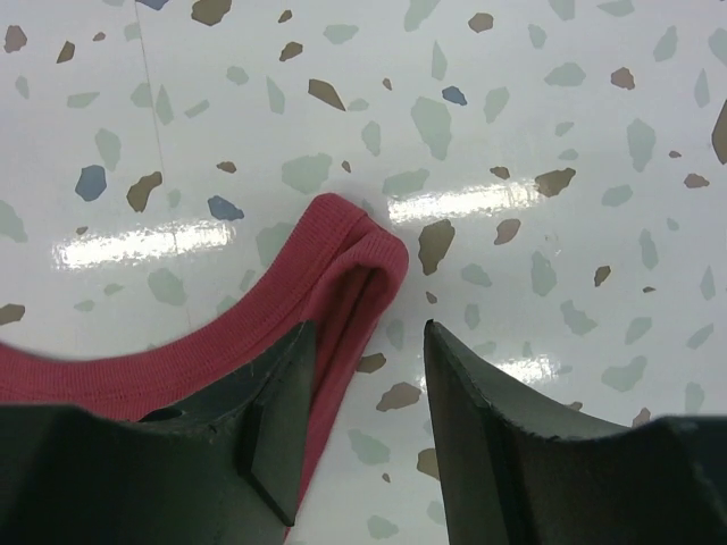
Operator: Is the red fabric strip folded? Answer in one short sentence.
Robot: Yes, the red fabric strip is folded over.
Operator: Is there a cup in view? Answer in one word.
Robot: No
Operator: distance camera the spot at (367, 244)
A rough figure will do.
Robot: 178 millimeters from the camera.
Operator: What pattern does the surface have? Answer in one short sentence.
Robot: It has a speckled, terrazzo-like pattern of irregular green, brown and blue-grey patches on white.
